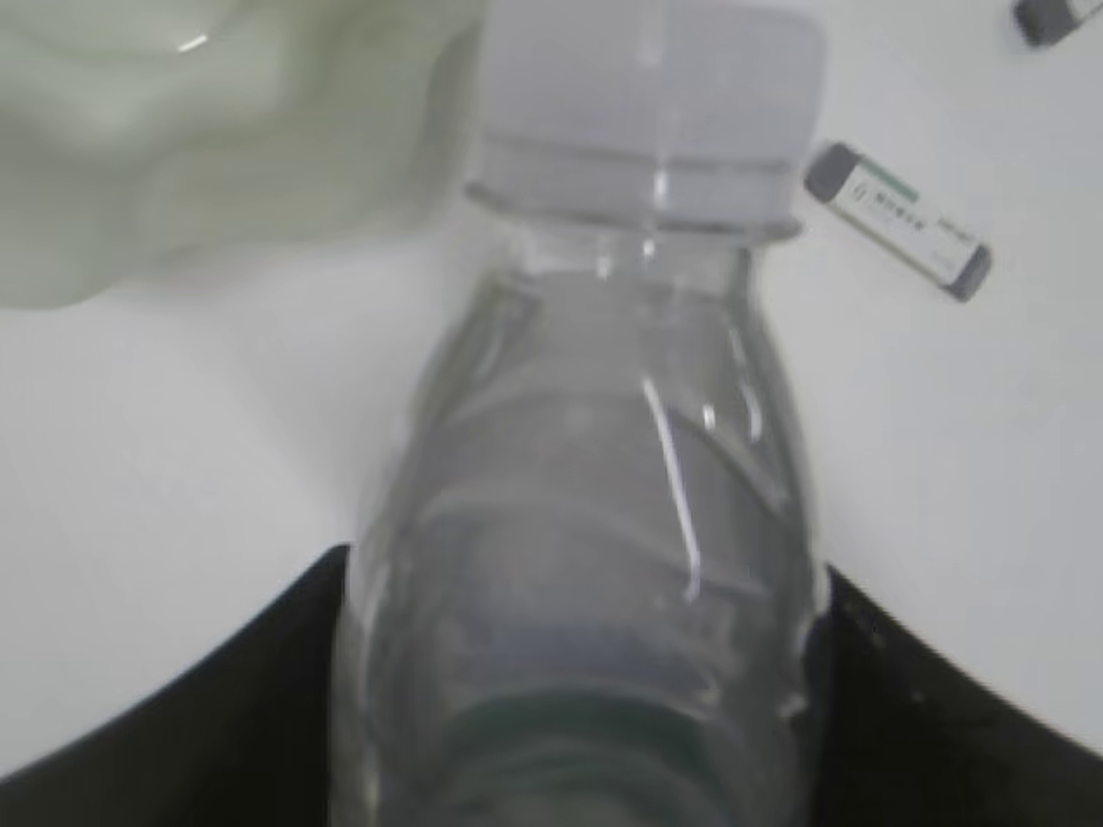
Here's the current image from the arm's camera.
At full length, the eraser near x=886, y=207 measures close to 64 mm.
